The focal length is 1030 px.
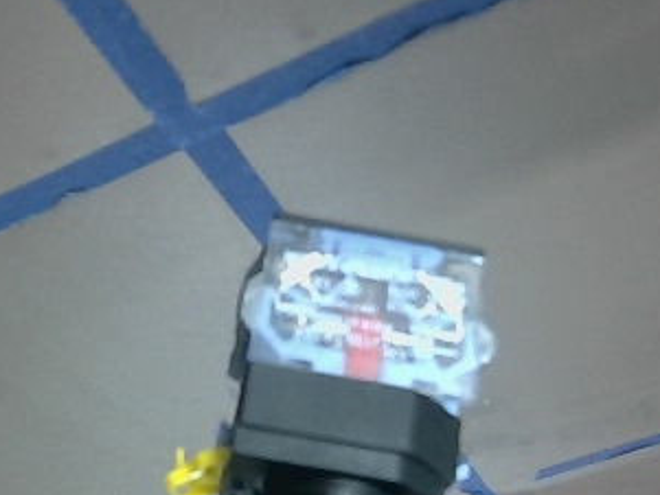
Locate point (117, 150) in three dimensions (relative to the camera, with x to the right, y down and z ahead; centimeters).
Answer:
(-4.4, -2.0, 21.1)

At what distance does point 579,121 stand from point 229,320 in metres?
0.101

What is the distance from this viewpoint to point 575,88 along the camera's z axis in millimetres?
224

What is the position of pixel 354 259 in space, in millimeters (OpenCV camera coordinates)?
(3, 2, 151)

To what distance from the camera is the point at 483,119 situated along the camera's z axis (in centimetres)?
22.6

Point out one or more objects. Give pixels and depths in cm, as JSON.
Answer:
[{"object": "button", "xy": [345, 476], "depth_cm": 13.8}]

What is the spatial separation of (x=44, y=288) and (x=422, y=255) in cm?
12.2

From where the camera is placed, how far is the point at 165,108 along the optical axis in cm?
20.5

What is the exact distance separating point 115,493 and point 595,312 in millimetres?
169

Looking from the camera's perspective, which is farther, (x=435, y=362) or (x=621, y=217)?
(x=621, y=217)

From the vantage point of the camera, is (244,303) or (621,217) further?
(621,217)

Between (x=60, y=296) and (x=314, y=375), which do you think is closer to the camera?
(x=314, y=375)

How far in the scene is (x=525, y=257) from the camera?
0.894ft

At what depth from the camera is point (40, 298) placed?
247 mm

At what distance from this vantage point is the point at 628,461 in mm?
398

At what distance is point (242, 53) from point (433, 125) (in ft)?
0.158

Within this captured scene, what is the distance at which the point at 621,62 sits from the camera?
221 mm

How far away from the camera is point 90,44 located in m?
0.189
